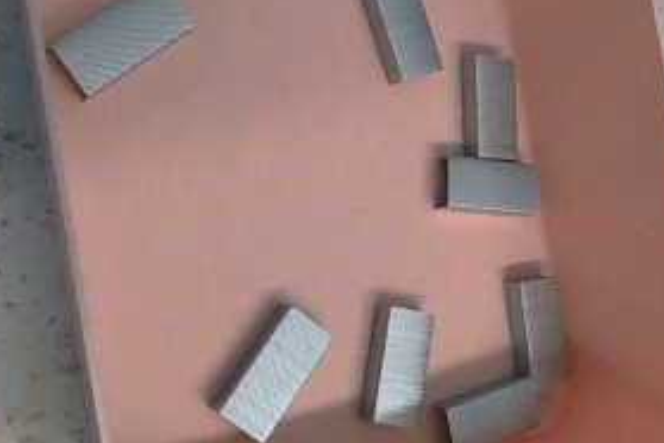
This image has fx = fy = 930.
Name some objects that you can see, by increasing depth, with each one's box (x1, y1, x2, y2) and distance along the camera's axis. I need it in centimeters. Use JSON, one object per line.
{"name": "silver metal staple block", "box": [214, 307, 331, 443], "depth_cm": 18.8}
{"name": "silver metal staple block", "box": [362, 305, 436, 429], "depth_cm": 20.7}
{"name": "silver metal staple block", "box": [438, 157, 540, 214], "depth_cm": 21.9}
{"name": "silver metal staple block", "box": [462, 52, 519, 162], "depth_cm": 22.6}
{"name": "silver metal staple block", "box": [505, 276, 566, 391], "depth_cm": 22.8}

